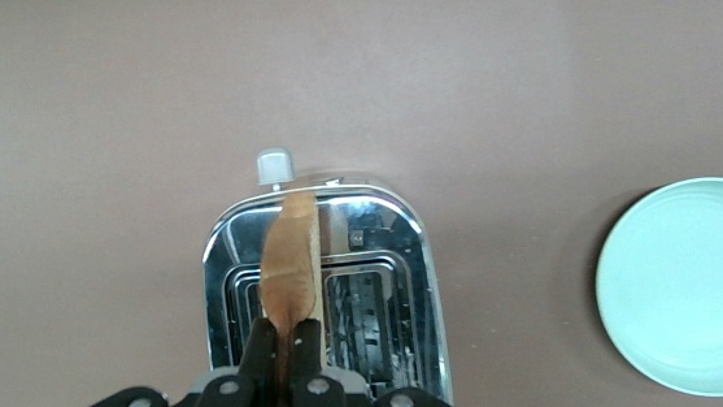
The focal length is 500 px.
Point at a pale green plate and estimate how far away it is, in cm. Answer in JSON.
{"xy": [676, 286], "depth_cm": 47.1}
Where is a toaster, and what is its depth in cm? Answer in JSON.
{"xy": [382, 286], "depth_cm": 32.3}
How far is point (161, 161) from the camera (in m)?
0.517
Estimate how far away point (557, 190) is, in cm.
48.5
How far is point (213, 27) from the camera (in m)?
0.513
